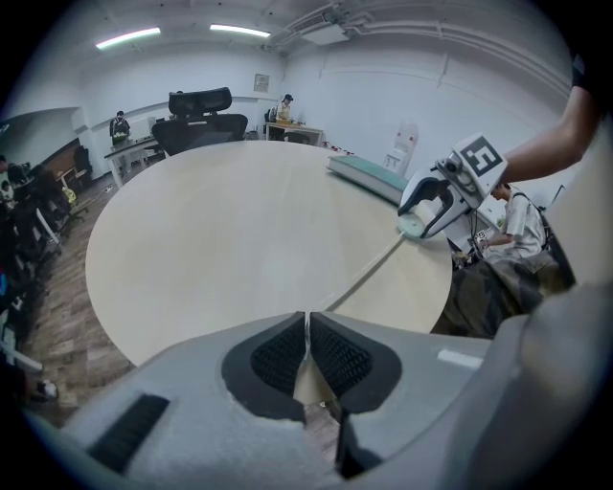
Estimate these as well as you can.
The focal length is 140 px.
Is point <172, 259> less than 9.4 in out from the lens? Reply YES or NO.
YES

How far is the tape located at <369, 273> from me, looking through this camera? Use inches. Digits only.
6.5

Depth of the case located at <414, 227> from the viewer? Use inches. Digits only.
8.5

Could you estimate how far point <288, 312> is from the camera? Use inches. Digits only.
4.7

Let me know the depth of point <413, 288>. Use inches. Digits only.
6.2

